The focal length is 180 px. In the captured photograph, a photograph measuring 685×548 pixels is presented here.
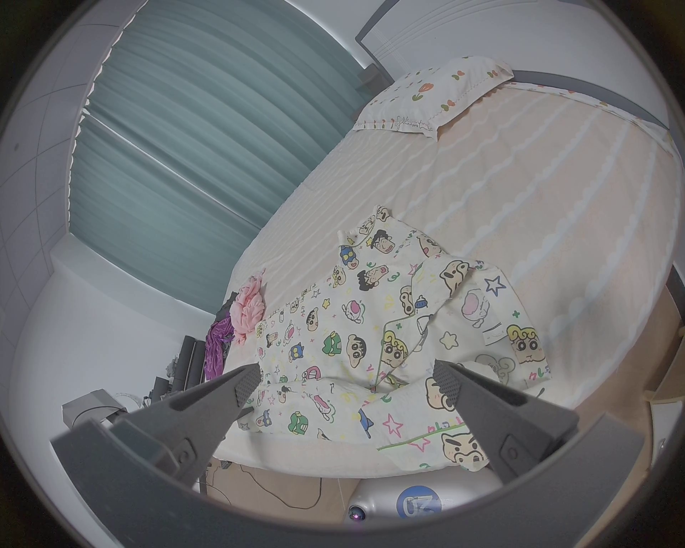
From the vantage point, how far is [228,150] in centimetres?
117.4

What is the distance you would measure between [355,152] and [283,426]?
0.971 meters

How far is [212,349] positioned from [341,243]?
0.803 meters

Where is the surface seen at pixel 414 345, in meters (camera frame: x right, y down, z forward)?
(0.095, 0.093, 0.223)

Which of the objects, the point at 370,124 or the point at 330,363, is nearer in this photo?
the point at 330,363

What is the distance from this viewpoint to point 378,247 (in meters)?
0.339

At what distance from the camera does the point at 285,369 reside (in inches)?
15.18

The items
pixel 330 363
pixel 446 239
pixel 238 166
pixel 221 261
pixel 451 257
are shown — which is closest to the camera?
pixel 451 257

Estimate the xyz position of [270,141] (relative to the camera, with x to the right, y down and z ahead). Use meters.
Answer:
(-0.562, -1.058, 1.220)

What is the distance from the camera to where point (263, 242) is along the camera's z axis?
114.4 cm

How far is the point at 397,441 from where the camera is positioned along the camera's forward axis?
0.495ft

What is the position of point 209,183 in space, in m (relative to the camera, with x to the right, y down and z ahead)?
(-1.154, -0.789, 1.303)

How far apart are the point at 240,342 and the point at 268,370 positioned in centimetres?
29.8

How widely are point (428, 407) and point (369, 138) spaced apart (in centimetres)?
90.3

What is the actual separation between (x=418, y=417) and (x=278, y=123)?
173.8 cm

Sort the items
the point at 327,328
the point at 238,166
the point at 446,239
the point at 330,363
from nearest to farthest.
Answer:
the point at 446,239, the point at 330,363, the point at 327,328, the point at 238,166

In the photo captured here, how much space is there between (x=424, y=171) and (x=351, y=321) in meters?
0.353

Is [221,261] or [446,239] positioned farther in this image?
[221,261]

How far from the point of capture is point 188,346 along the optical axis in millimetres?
1845

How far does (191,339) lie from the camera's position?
1.928m

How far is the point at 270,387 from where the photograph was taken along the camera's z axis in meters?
0.362

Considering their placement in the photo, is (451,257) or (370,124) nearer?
(451,257)

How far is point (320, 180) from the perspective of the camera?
88.9 centimetres
